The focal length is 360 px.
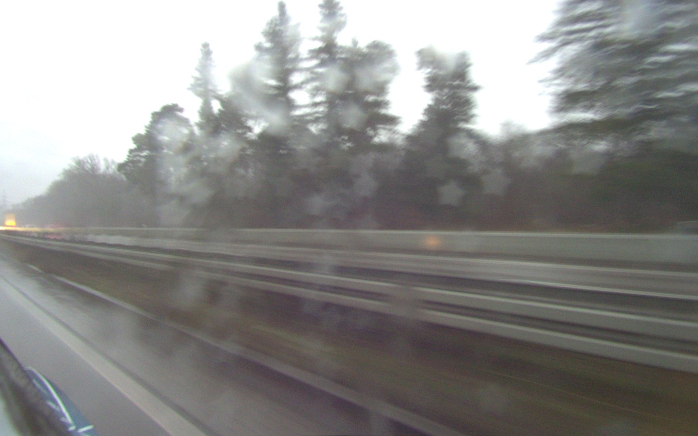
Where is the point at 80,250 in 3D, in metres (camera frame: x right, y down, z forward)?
(-8.56, 1.07, 11.79)

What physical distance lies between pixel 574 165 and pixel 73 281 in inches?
1132

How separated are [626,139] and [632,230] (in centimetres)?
2875

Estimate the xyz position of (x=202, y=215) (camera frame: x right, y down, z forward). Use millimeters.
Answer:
(-22658, -161, 58310)

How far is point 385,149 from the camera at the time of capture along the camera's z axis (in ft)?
106

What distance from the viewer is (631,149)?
24.7 metres

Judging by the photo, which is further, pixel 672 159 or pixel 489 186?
pixel 489 186

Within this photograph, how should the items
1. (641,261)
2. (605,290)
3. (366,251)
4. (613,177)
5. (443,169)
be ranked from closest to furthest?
(641,261) → (605,290) → (366,251) → (613,177) → (443,169)

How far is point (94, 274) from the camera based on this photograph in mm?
9939

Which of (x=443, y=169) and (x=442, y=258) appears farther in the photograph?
(x=443, y=169)

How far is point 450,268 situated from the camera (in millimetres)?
3571

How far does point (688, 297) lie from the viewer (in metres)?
2.77

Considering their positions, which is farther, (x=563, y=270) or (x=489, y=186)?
(x=489, y=186)

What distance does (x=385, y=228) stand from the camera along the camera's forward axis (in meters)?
4.07

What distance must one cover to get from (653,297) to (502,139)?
30.4 m

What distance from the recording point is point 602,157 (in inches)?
1012

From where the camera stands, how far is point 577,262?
9.04 ft

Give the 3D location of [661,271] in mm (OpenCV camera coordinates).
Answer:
(2238, 374, 2552)

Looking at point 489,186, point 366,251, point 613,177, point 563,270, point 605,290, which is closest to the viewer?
point 563,270

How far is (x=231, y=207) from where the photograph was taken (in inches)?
2044

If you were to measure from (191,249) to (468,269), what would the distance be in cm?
552

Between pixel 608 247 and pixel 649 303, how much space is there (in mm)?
824

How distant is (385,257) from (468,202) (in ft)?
93.6
